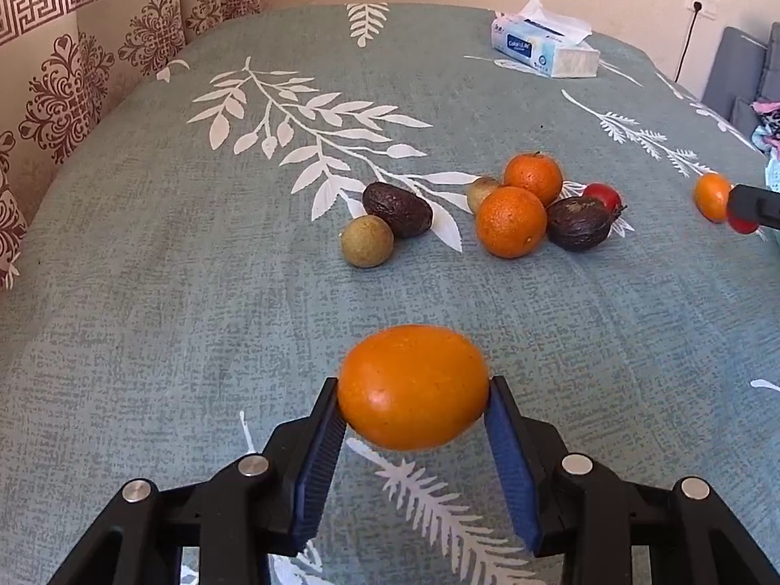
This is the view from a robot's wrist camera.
To help a person at the camera spot the small orange fruit seen at [538, 174], should I tell them it's right or left of the round tan-green fruit seen at [369, 236]?
a. left
b. right
b. right
A point one quarter of the way from the round tan-green fruit seen at [369, 236] toward the small orange fruit seen at [538, 174] lies on which side of the round tan-green fruit seen at [369, 236], right or left?
a. left
b. right
b. right
